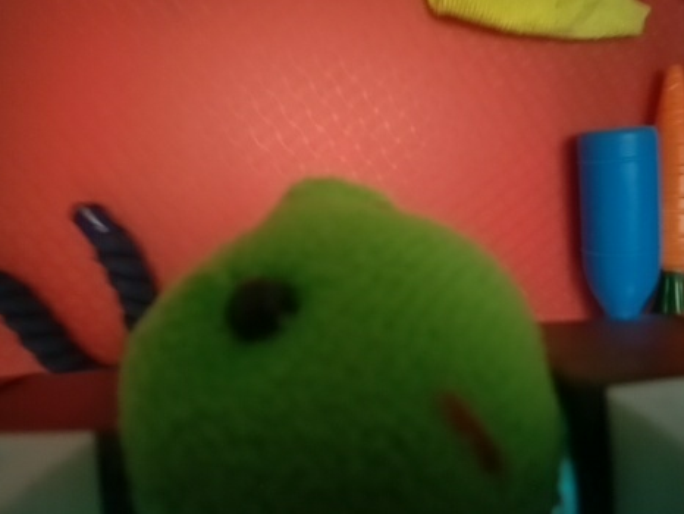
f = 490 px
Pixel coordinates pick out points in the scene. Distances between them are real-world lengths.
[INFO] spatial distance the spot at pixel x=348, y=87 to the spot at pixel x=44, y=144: 131mm
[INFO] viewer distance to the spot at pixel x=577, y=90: 215mm
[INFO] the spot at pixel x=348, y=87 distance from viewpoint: 206mm
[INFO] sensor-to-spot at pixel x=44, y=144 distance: 198mm
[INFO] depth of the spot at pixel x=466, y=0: 192mm
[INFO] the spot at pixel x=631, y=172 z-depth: 193mm
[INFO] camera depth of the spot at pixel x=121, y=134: 201mm
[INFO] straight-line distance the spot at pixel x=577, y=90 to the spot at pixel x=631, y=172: 49mm
